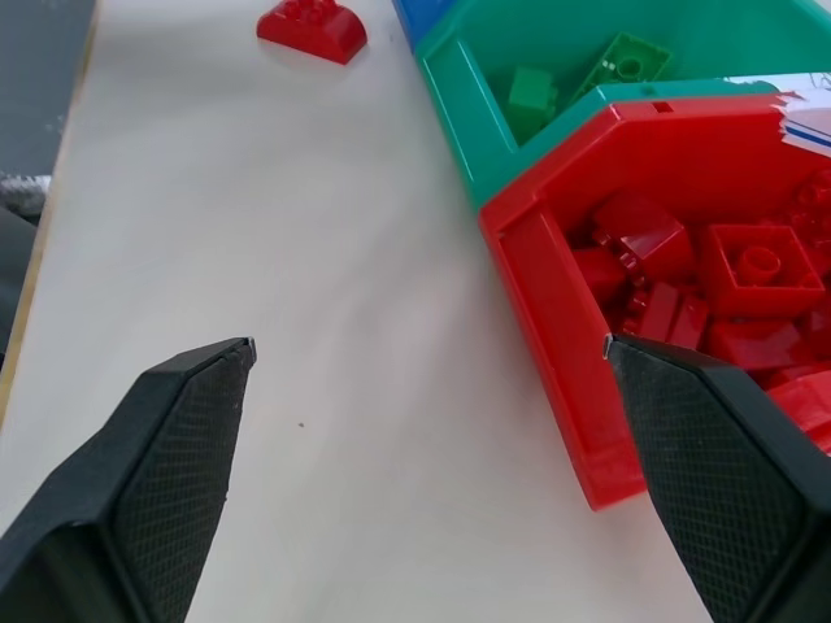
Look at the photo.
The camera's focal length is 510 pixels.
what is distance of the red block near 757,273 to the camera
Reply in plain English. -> The camera sees the red block near 757,273 at a depth of 0.180 meters.
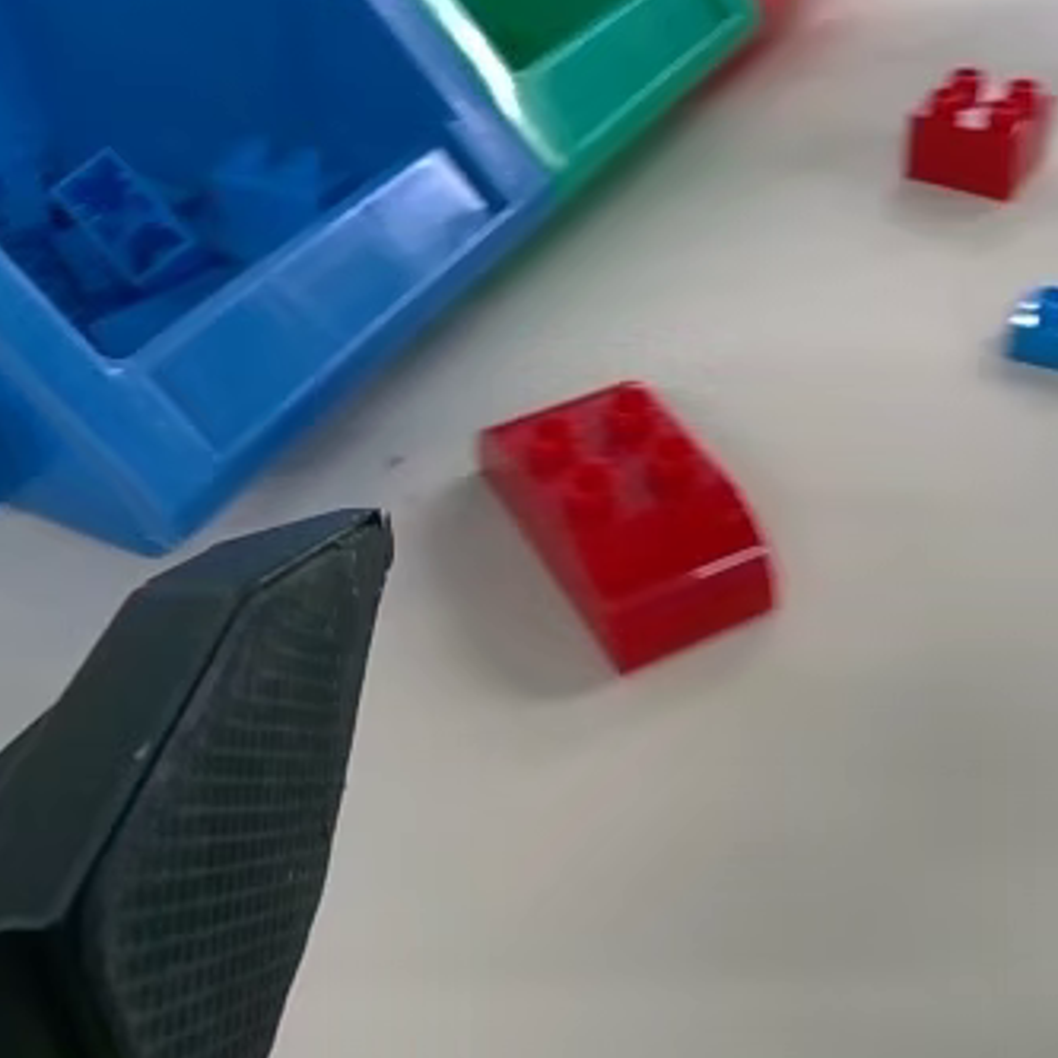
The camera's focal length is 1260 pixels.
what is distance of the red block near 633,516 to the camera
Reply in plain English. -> The camera sees the red block near 633,516 at a depth of 0.215 meters.
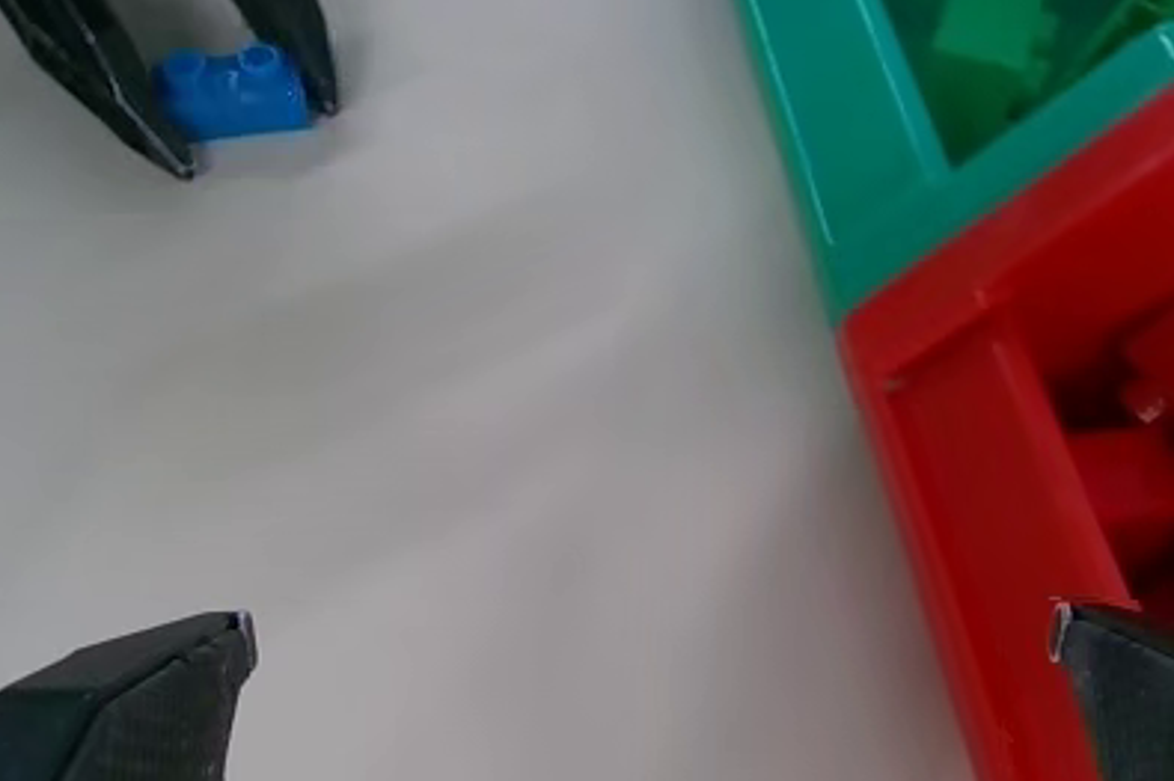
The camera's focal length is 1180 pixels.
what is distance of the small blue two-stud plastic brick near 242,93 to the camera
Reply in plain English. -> The camera sees the small blue two-stud plastic brick near 242,93 at a depth of 0.247 meters.
